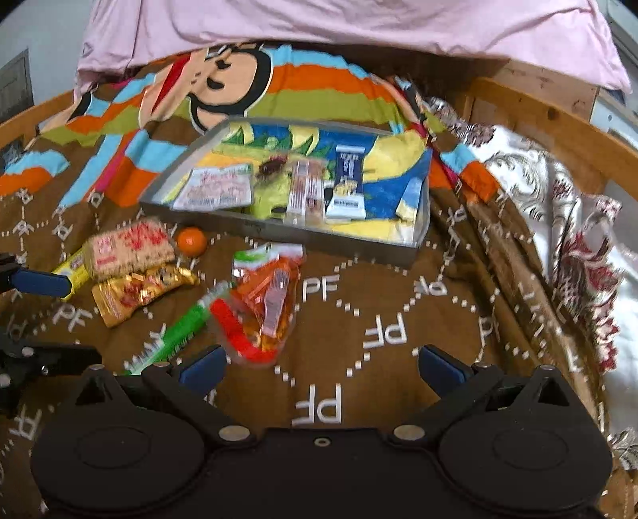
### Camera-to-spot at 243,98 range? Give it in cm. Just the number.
49.6

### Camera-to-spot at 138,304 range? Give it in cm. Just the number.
23.6

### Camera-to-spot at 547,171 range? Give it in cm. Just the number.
30.2

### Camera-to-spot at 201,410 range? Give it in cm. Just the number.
6.2

